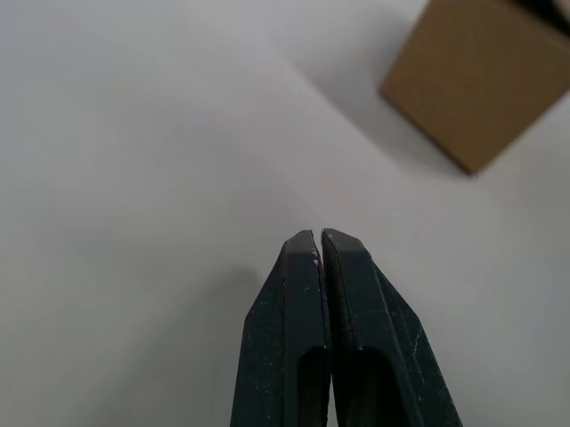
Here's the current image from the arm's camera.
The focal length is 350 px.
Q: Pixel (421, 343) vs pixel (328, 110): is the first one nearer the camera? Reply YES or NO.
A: YES
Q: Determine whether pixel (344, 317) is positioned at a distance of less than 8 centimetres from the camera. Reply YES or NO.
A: YES
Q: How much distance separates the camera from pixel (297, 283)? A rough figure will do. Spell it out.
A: seven centimetres
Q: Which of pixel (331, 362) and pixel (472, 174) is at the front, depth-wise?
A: pixel (331, 362)
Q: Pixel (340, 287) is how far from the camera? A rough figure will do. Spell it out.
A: seven centimetres
